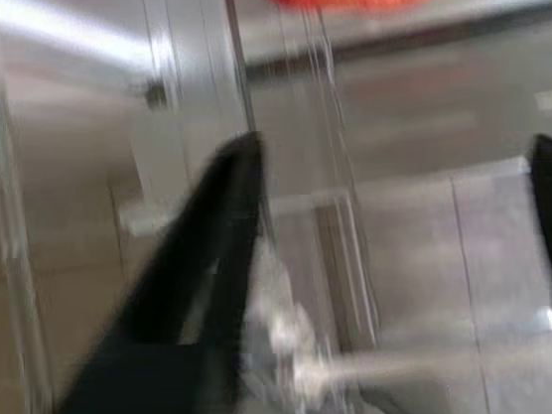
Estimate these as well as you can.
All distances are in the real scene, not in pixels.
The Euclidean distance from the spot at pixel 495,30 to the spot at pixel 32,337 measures 118.0 centimetres.
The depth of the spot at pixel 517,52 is 27.4 centimetres.
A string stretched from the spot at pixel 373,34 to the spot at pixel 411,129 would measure 4.9 centimetres.
